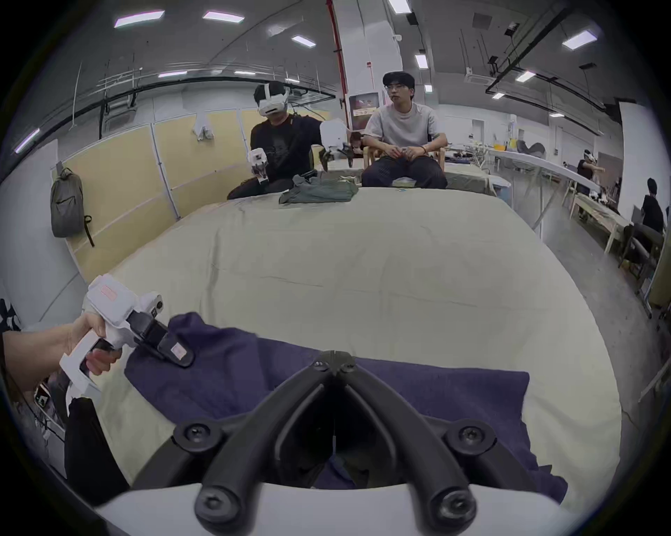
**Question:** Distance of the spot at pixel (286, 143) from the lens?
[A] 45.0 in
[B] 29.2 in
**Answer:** A

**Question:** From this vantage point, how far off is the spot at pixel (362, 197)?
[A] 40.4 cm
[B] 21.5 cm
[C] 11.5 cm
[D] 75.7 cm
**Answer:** D

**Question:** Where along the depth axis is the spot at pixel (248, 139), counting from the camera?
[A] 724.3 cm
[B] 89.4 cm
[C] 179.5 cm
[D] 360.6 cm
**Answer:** C

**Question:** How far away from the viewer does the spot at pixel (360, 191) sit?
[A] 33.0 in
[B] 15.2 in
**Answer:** A

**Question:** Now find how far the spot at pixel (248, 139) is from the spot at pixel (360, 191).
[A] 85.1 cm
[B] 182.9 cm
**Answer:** B

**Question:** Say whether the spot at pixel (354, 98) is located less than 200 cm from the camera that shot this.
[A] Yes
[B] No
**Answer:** B

